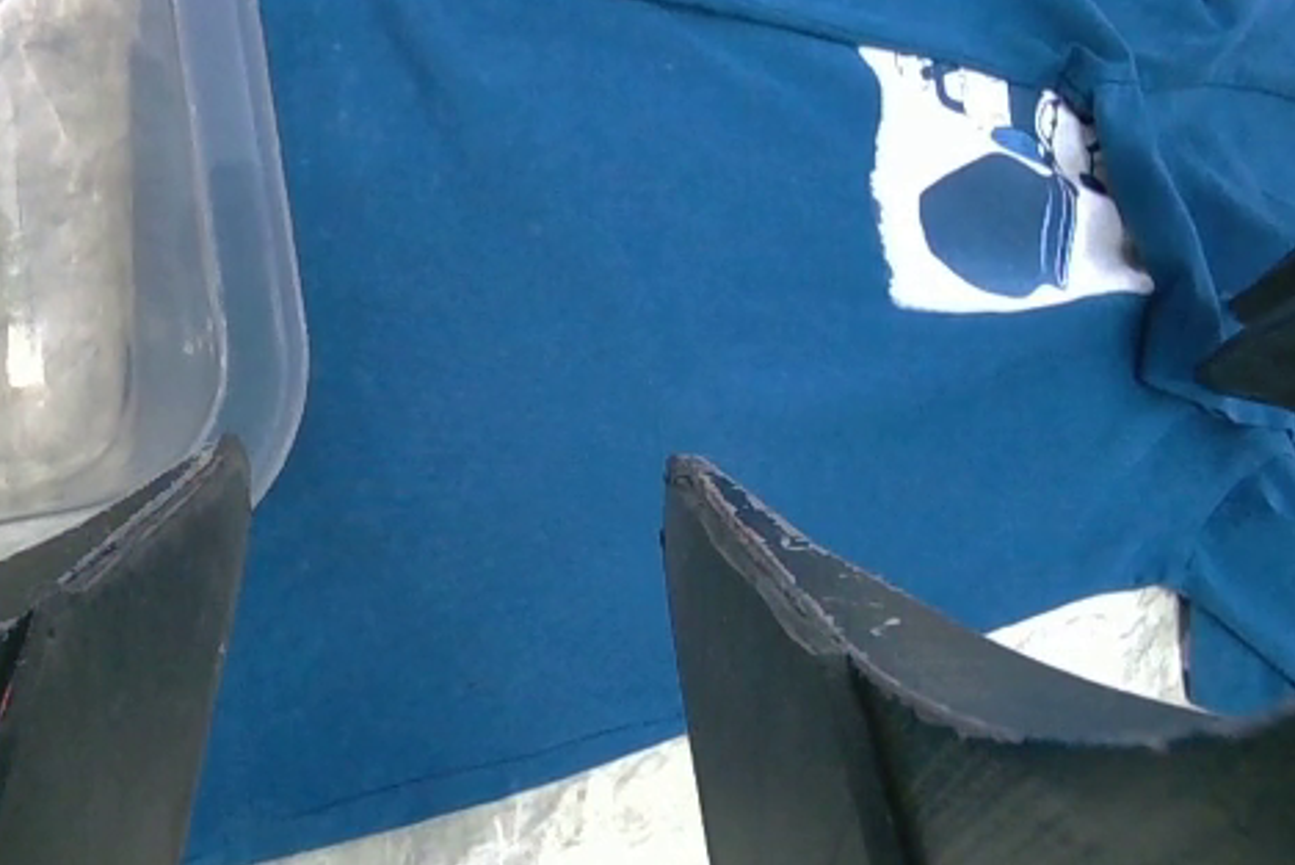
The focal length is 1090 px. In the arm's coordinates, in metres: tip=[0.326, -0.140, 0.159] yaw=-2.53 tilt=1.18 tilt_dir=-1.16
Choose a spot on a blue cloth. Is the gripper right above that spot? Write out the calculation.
Blue cloth: pixel (711, 120)
Where the gripper would land: (227, 542)
Offset right in the picture ~ 0.151 m
Offset up in the picture ~ 0.148 m
Picture right, in the arm's axes = (cos(yaw), sin(yaw)) = (cos(-2.53), sin(-2.53)) = (-0.819, -0.574)
Picture up, in the arm's axes = (-sin(yaw), cos(yaw)) = (0.574, -0.819)
Move = offset right * picture right + offset up * picture up = 0.151 * (-0.819, -0.574) + 0.148 * (0.574, -0.819) = (-0.039, -0.208) m
Goal = tip + move = (0.326, -0.140) + (-0.039, -0.208) = (0.287, -0.348) m
Length of the move = sqrt((-0.039)**2 + (-0.208)**2) = 0.212 m
Lined up (within 0.02 m)? 0.212 >= 0.02, so no
